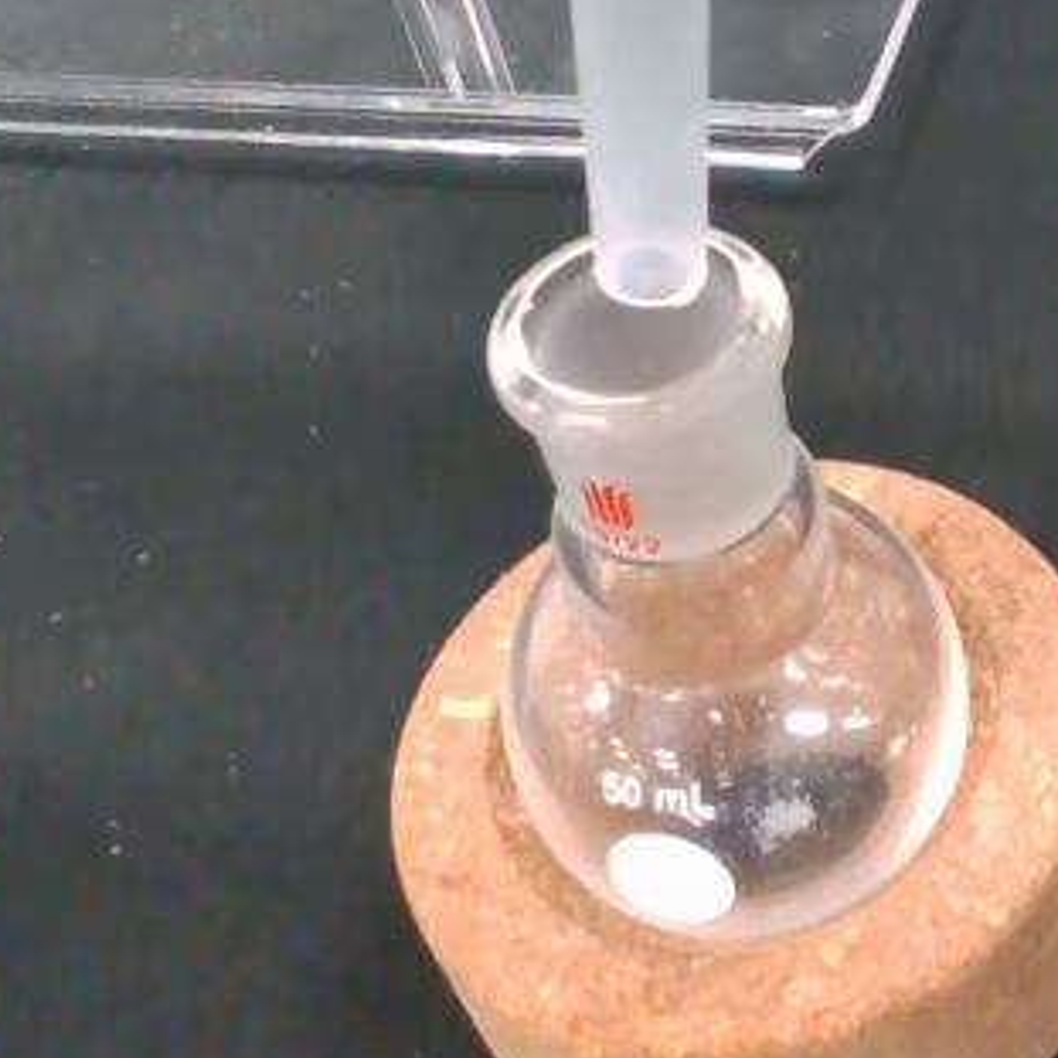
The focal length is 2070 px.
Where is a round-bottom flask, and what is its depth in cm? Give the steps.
Pixel: (736, 688)
Opposite edges: (719, 236), (740, 936)
Size in the image = sqrt((740 - 719)^2 + (936 - 236)^2) = 700 px
Actual size: about 6.9 cm
Distance = focal length * actual size / size in the image = 2070 * 6.9 / 700 = 20.4 cm
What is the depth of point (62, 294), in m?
0.345
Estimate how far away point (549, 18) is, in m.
0.372
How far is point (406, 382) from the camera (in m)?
0.316
